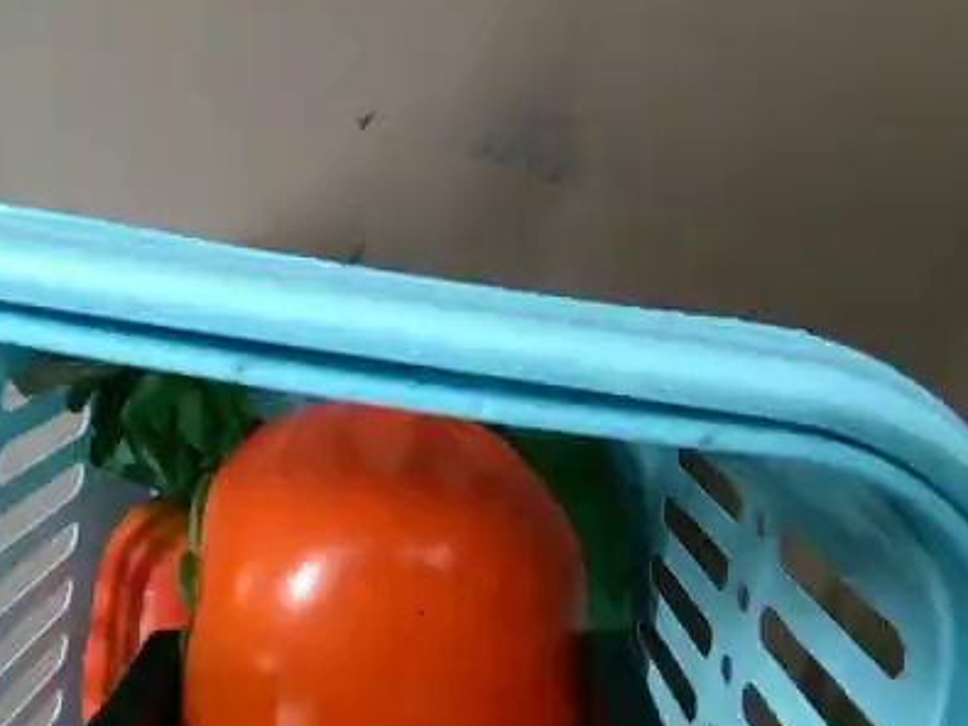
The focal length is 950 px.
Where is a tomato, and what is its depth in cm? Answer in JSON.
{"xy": [381, 675], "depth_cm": 12.1}
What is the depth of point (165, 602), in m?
0.23
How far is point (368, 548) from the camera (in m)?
0.12
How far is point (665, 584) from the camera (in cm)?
24.4
